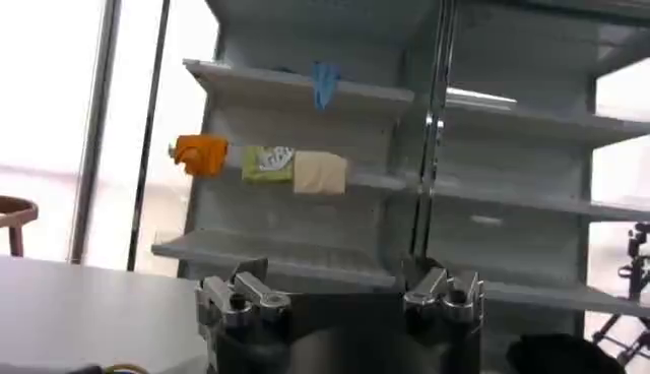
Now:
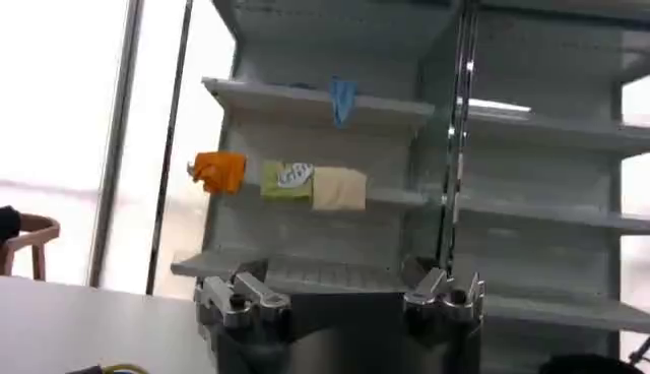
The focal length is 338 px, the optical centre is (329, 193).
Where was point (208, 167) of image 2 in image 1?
[189, 149]
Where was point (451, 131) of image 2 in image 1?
[429, 120]
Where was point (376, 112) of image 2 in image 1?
[358, 97]
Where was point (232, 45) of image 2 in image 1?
[215, 27]
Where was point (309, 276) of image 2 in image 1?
[289, 259]
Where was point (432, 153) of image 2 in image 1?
[411, 140]
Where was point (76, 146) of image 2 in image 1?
[54, 127]
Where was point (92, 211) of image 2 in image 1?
[73, 194]
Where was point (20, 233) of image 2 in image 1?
out of view
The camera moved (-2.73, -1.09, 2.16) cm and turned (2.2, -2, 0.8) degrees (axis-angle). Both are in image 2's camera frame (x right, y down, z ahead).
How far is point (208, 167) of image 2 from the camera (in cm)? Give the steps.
Same point in image 1: (189, 149)
Lens distortion: small
With the camera's turn undone = (189, 149) rotated by (-2.2, 2, -0.8) degrees = (203, 164)
Parallax in x = 203 − 208 = -5 px, too small to triangulate
Depth ≈ 120.9 cm
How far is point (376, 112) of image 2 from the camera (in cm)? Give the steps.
Same point in image 1: (358, 97)
Lens distortion: small
With the camera's turn undone = (358, 97) rotated by (-2.2, 2, -0.8) degrees = (368, 110)
Parallax in x = 368 − 376 = -8 px, too small to triangulate
Depth ≈ 130.2 cm
